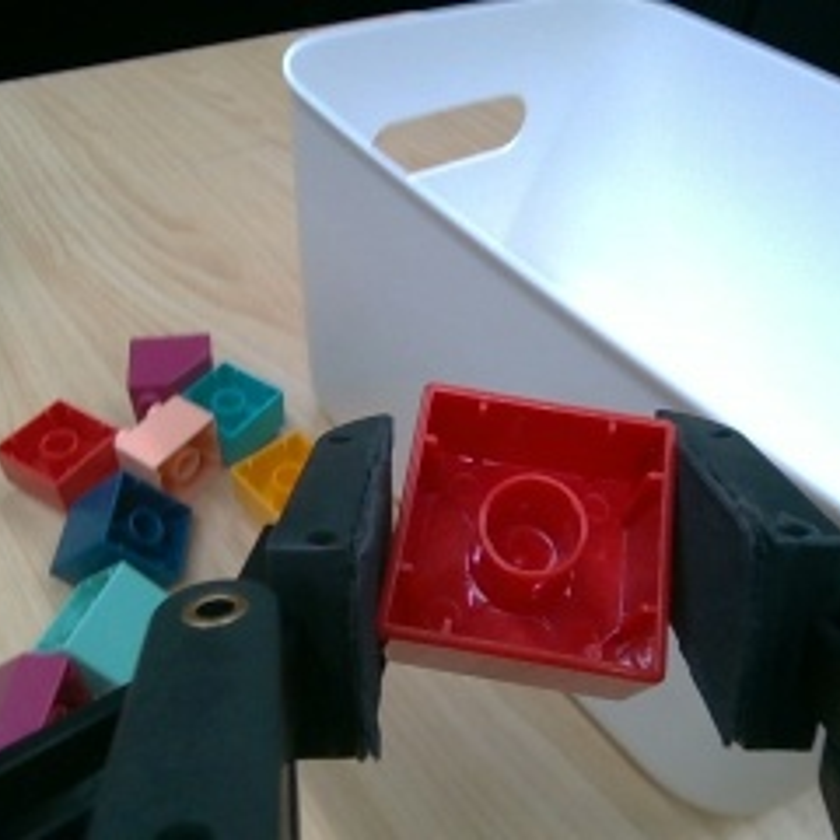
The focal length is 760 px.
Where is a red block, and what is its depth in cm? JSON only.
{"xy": [526, 575], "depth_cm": 8.6}
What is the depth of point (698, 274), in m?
0.35
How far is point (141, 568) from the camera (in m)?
0.25
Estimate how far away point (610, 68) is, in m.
0.33
